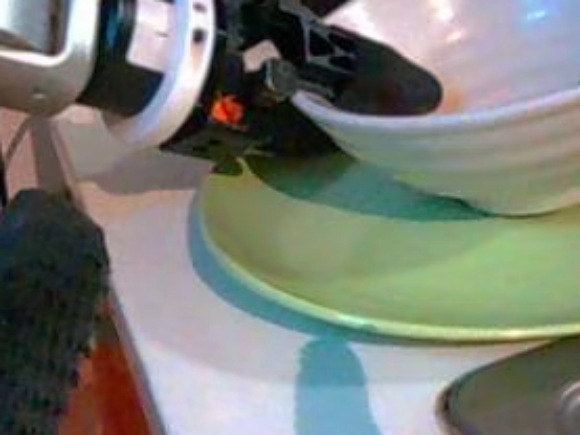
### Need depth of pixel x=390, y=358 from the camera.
242 millimetres.

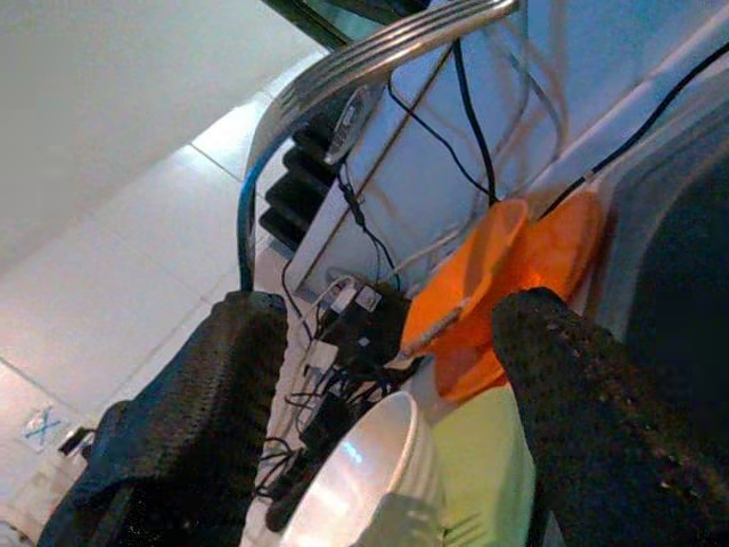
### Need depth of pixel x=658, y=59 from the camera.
370 millimetres.

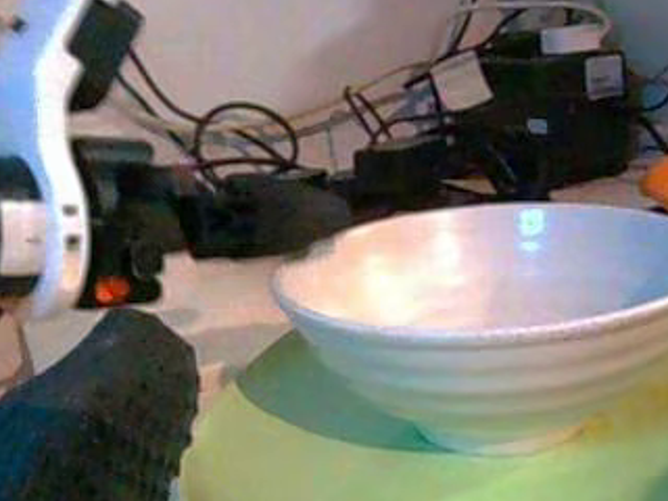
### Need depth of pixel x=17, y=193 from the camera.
275 millimetres.

